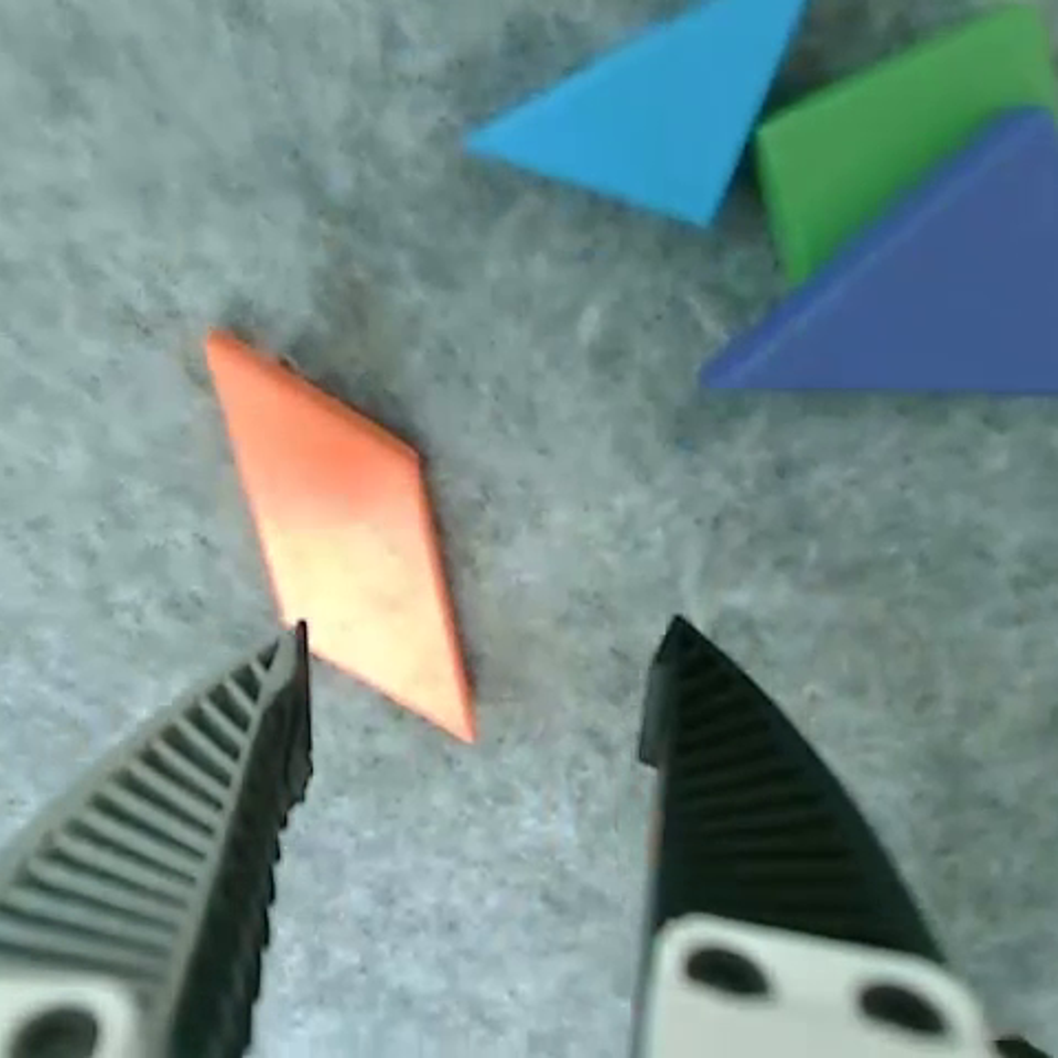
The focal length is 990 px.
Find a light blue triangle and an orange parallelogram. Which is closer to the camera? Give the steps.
Light blue triangle: pixel (660, 111), depth ≈ 12.2 cm
Orange parallelogram: pixel (340, 532), depth ≈ 14.8 cm
Comparison: 12.2 < 14.8
Answer: light blue triangle
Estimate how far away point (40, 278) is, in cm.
14.1
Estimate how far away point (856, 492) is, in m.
0.151
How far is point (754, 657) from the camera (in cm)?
16.1
